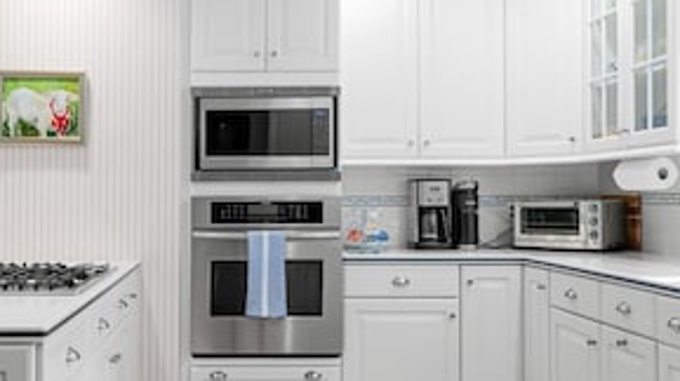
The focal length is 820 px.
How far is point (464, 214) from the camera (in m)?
4.23
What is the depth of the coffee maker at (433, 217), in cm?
421.5
